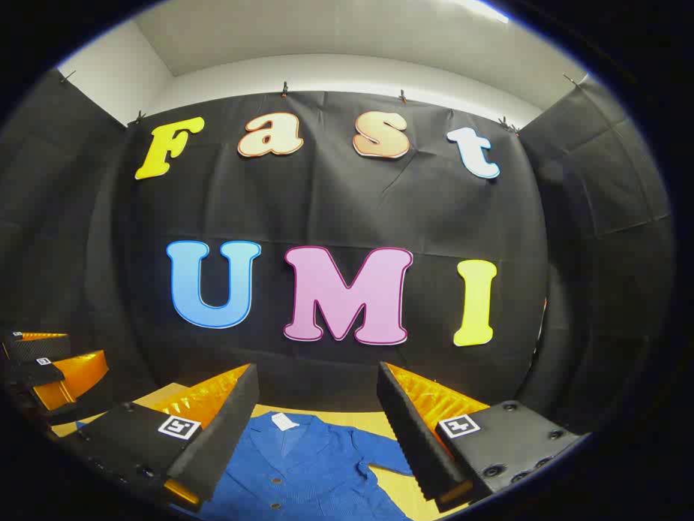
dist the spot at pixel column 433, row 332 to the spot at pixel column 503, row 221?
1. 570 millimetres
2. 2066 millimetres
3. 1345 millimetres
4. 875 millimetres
1. 570 millimetres
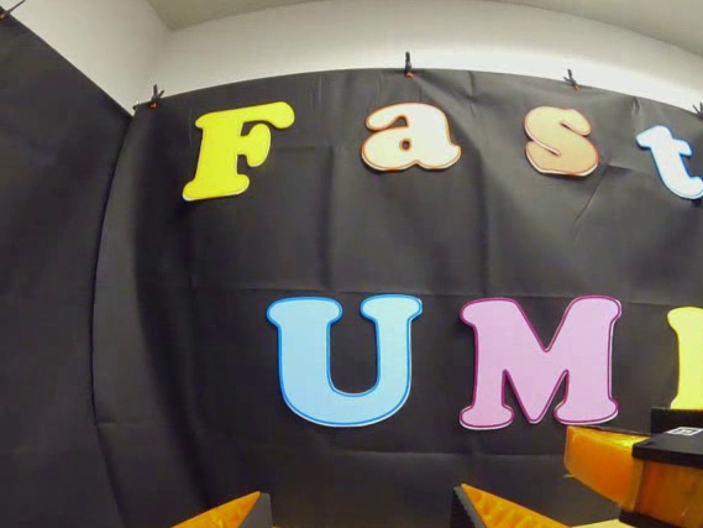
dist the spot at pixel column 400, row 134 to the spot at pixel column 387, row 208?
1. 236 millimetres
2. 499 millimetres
1. 236 millimetres
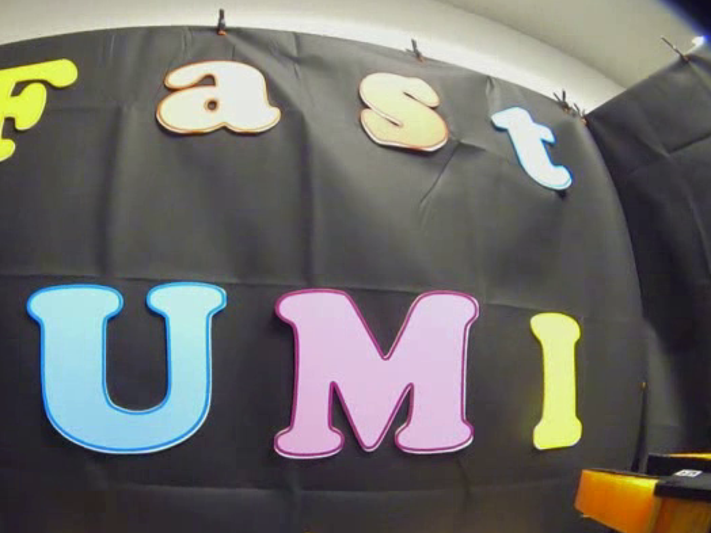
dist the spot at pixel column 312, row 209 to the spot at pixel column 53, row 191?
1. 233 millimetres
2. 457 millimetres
2. 457 millimetres
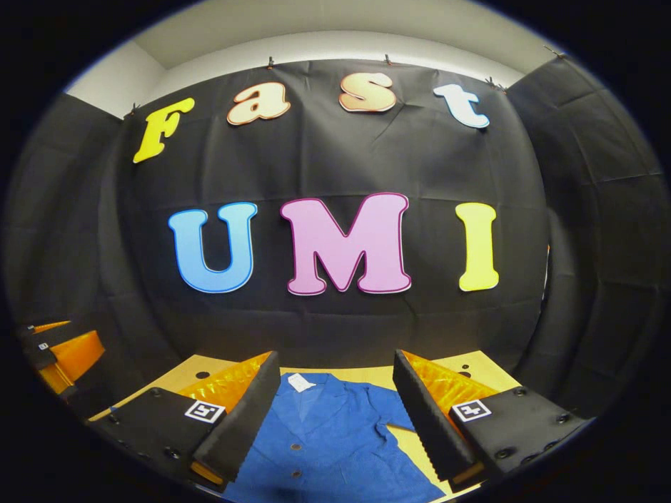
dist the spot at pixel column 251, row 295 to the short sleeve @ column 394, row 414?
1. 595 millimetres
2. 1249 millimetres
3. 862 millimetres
1. 595 millimetres
